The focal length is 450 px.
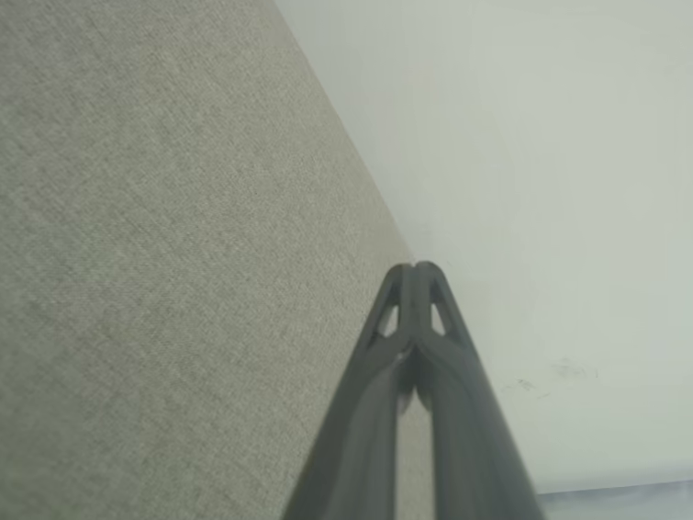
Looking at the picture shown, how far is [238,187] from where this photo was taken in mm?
253

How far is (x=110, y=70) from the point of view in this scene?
204mm

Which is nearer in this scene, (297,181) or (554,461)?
(297,181)

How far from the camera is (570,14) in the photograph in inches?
19.16

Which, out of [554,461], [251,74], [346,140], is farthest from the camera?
[554,461]

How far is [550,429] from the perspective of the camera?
0.980 m

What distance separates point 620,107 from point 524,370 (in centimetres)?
54.8

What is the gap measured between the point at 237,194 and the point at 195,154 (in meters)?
0.030

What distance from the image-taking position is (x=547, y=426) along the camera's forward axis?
38.46 inches

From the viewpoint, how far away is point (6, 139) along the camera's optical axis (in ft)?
0.535

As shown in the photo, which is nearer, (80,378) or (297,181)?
(80,378)

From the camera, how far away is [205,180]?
0.770ft

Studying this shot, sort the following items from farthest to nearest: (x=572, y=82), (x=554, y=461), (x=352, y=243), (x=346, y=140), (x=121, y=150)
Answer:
(x=554, y=461)
(x=572, y=82)
(x=346, y=140)
(x=352, y=243)
(x=121, y=150)

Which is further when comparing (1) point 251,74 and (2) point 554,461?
(2) point 554,461

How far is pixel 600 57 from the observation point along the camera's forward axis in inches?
19.92

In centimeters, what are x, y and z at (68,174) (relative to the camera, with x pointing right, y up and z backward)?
(-9.8, 3.1, -17.8)

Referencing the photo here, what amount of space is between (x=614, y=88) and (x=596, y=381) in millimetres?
605

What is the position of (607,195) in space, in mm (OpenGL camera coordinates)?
(385, 97, -612)

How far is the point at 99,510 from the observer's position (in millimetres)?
162

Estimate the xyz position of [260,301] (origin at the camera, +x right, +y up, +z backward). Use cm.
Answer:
(-4.4, -2.1, -24.6)

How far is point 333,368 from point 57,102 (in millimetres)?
189

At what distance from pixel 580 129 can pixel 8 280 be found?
0.616 metres

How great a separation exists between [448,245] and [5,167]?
2.080 ft
